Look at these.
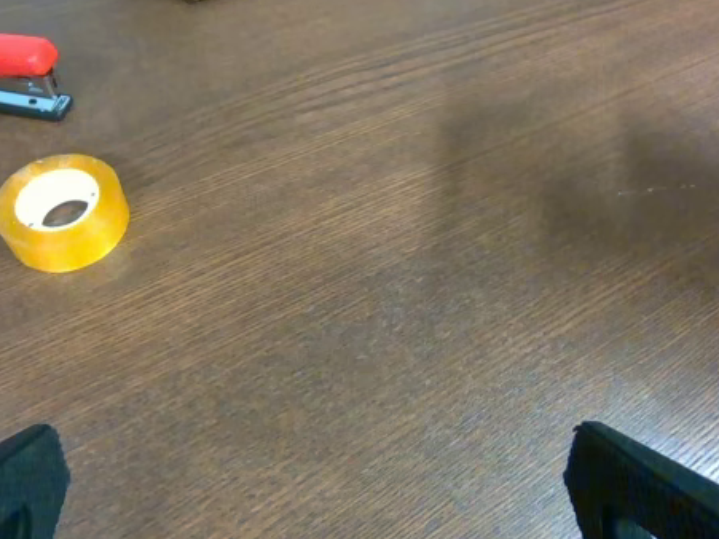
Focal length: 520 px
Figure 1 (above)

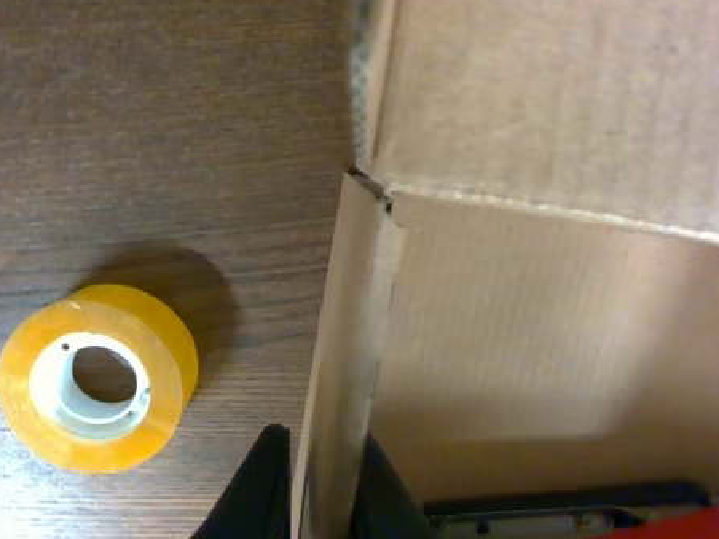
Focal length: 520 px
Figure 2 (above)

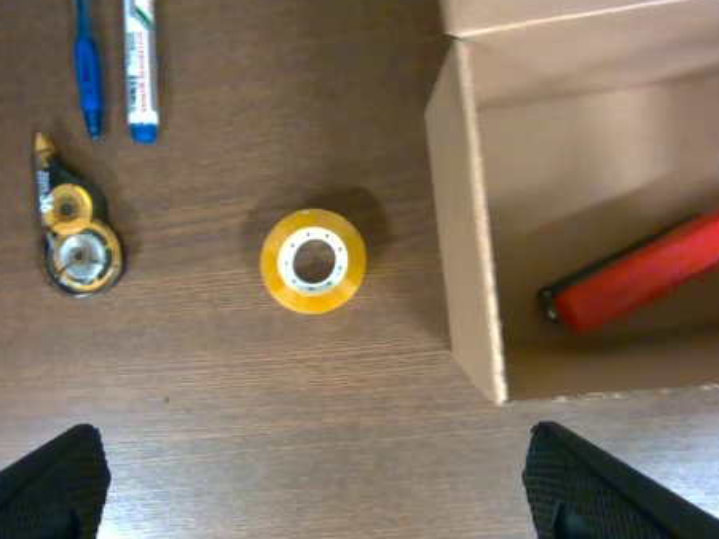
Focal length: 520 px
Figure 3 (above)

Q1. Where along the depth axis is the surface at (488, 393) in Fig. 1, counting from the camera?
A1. Looks like 21.7cm.

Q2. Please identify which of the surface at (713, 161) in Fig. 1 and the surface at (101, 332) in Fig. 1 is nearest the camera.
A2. The surface at (101, 332) in Fig. 1 is closest.

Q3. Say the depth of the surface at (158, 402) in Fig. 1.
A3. Looks like 19.7cm.

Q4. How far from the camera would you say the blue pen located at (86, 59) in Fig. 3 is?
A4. Roughly 28.0cm from the viewpoint.

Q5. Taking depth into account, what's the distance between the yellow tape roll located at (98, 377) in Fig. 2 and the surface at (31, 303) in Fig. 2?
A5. I'd say 3.2cm.

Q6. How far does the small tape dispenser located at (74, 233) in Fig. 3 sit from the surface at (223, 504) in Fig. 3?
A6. It comes to 17.8cm.

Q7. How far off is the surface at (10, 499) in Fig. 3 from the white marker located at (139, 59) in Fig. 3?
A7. About 26.7cm apart.

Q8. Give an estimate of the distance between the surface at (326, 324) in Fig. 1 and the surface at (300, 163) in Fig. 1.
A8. It's about 9.6cm.

